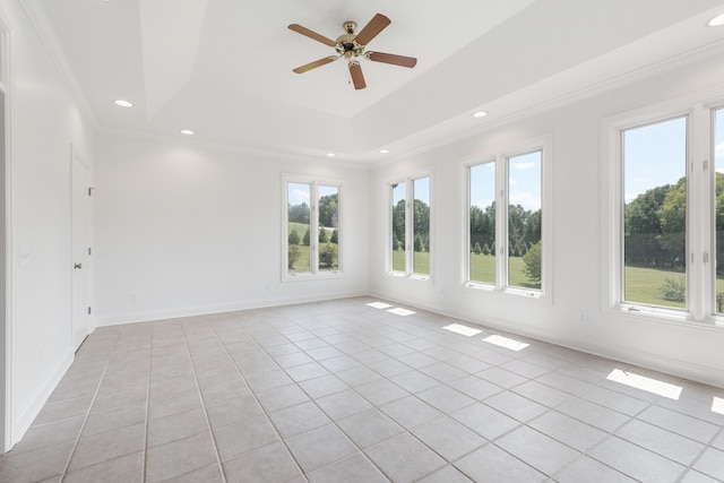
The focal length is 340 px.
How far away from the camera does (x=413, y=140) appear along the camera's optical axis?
212 inches

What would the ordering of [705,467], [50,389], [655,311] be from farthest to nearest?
[655,311] → [50,389] → [705,467]

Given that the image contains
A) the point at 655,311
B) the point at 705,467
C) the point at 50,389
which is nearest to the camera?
the point at 705,467

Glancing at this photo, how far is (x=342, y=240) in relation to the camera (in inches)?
275

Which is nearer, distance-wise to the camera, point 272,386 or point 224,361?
point 272,386

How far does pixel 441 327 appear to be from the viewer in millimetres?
4746

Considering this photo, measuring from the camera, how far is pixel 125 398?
2699 millimetres

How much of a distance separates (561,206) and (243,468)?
3.93 m

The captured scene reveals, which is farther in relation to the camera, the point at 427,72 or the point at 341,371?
the point at 427,72

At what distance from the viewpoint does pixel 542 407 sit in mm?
2539

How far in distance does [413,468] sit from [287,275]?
4.76 meters

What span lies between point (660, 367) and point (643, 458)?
168cm

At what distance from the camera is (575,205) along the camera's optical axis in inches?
149

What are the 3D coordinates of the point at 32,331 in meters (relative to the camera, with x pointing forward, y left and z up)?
(2.42, 2.32, -0.64)

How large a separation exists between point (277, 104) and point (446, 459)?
14.7 ft

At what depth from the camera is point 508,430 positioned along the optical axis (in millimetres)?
2244

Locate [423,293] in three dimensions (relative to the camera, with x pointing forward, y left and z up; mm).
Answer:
(5902, -1061, -896)

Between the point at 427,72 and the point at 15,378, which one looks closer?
the point at 15,378

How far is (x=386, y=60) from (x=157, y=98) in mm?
2811

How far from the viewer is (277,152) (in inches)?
239

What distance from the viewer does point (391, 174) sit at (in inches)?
262

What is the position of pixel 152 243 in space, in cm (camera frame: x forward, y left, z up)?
(514, 315, -3)

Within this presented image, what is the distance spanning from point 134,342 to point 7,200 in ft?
8.52
